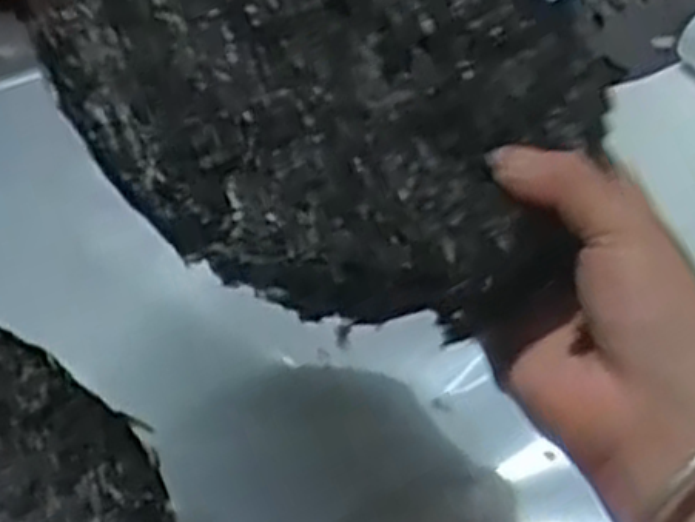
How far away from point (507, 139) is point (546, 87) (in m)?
0.03

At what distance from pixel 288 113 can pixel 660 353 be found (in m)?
0.13

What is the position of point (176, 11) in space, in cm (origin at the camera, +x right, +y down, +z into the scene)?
(-5.3, -7.8, 36.3)

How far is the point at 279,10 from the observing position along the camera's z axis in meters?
0.38

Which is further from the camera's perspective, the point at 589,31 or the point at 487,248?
the point at 589,31

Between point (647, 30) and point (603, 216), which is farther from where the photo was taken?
point (647, 30)

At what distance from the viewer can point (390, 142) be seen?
1.223 feet

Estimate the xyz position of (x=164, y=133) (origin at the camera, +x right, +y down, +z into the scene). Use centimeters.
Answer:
(-5.3, -3.7, 33.6)

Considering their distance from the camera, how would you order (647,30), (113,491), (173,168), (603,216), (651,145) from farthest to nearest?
(647,30), (651,145), (113,491), (603,216), (173,168)

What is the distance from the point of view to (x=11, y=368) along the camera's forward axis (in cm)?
42.9

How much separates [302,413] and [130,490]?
19.6 centimetres

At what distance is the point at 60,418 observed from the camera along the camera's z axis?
0.42m

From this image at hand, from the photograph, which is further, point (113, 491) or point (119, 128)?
point (113, 491)

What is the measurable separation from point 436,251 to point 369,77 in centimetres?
6.7

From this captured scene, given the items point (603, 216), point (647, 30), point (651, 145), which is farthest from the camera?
point (647, 30)

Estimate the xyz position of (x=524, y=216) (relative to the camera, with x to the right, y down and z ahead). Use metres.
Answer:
(0.055, -0.014, 0.372)

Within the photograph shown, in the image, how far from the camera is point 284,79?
1.208 ft

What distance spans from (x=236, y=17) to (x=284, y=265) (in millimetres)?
93

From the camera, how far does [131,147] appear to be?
0.33 meters

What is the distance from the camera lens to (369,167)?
36.3 cm

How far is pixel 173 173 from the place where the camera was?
0.33 m

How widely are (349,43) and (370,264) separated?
8.7 cm

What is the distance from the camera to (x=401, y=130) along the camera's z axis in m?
0.38
